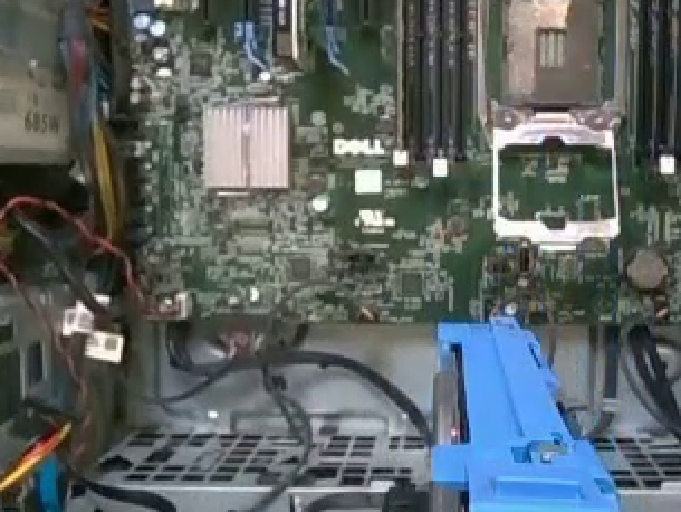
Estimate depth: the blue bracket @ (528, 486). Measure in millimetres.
110 millimetres.
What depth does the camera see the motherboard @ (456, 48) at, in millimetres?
454 millimetres.
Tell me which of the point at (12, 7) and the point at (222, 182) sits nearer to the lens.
The point at (12, 7).
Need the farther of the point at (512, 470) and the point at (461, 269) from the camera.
The point at (461, 269).
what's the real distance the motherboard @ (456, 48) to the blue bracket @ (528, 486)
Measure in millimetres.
372 millimetres.
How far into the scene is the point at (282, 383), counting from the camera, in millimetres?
486 millimetres.
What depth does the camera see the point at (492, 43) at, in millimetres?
452 millimetres.
